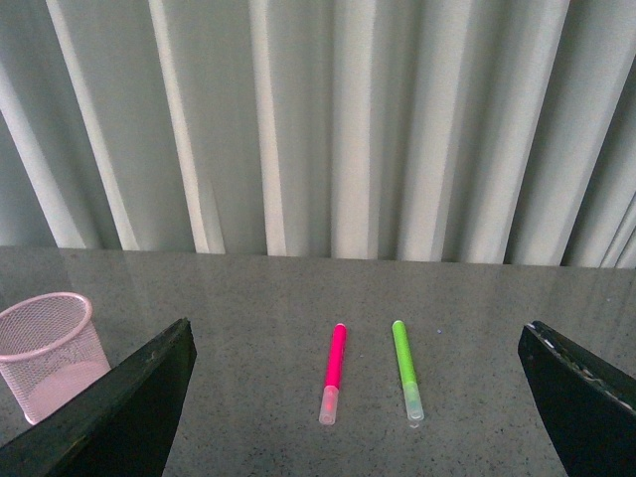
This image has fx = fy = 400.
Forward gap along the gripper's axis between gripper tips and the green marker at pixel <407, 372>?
22.1 centimeters from the fingertips.

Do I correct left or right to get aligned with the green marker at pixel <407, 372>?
From what I can see, right.

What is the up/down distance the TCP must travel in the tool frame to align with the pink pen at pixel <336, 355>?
Looks like 26.1 centimeters down.

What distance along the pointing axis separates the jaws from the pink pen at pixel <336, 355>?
Approximately 24.6 centimeters.

